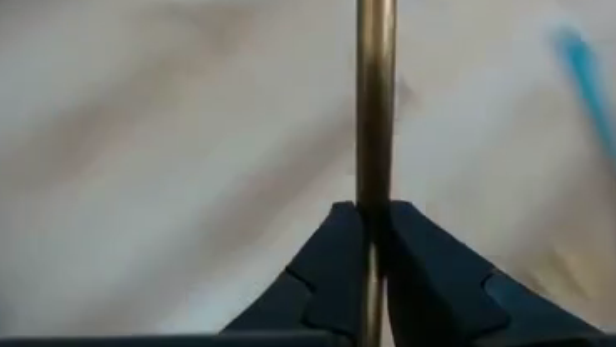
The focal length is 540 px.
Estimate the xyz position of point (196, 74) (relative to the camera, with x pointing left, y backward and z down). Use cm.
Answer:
(6.6, -31.8, -5.9)

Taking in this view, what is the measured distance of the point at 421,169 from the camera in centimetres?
31.3

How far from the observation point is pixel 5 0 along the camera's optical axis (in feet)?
1.05

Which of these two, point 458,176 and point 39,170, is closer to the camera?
point 39,170

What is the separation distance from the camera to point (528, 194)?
31.7 cm

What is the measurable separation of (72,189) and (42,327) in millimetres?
68

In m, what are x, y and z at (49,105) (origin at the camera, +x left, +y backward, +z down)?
(0.142, -0.297, -0.037)

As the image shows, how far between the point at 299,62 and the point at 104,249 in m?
0.15

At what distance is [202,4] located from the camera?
0.34 metres

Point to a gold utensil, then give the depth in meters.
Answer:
(373,29), 0.091 meters

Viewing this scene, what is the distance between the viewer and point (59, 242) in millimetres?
271

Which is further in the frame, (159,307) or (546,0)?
(546,0)

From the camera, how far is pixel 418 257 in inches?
3.15

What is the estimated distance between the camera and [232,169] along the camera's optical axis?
0.977ft

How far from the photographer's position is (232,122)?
0.31 metres

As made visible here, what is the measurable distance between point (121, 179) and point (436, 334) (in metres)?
0.25

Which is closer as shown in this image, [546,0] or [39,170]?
[39,170]

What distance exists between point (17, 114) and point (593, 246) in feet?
1.08
